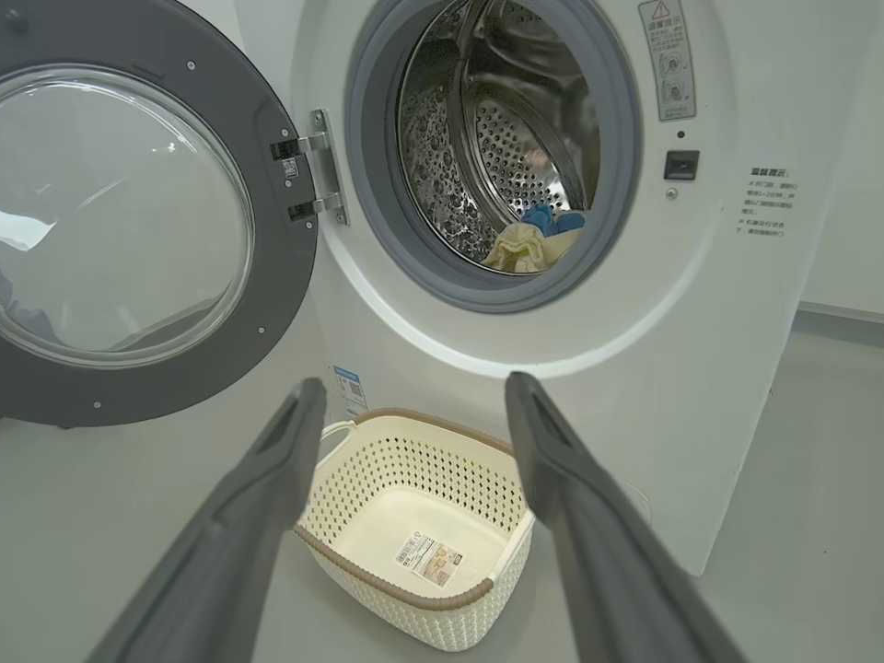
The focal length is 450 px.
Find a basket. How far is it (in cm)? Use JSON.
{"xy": [381, 479], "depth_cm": 66.8}
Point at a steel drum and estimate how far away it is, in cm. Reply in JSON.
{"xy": [510, 138], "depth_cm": 68.4}
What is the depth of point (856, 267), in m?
0.75
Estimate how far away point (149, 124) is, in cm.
40.8
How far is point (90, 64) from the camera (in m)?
0.38
